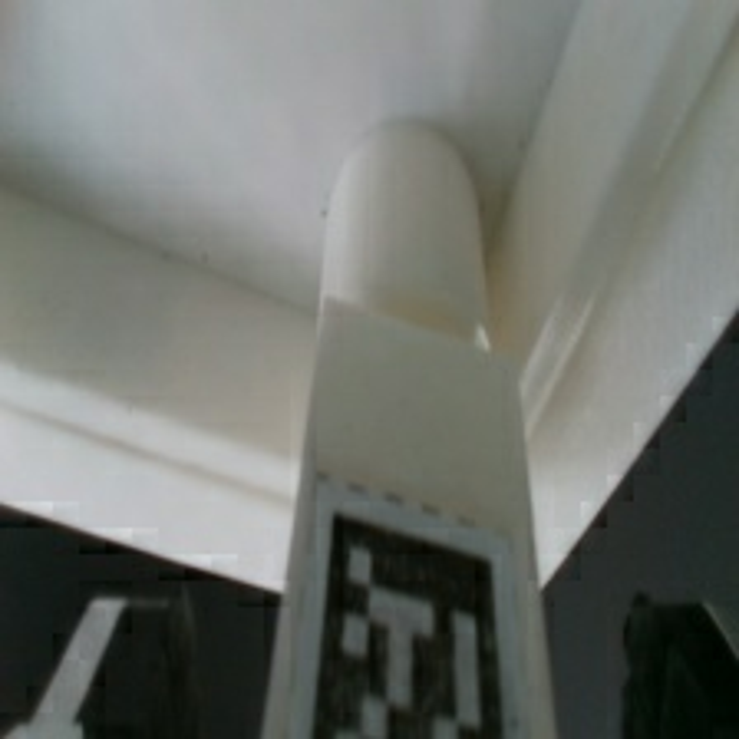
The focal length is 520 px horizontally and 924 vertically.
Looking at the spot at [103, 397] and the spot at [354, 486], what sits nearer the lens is the spot at [354, 486].
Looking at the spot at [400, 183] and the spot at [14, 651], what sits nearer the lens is the spot at [400, 183].
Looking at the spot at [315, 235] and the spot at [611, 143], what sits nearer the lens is the spot at [611, 143].
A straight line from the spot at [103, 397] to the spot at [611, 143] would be 9 centimetres long.
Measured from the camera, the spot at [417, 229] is 9 centimetres away.
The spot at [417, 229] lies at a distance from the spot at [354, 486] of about 3 centimetres.
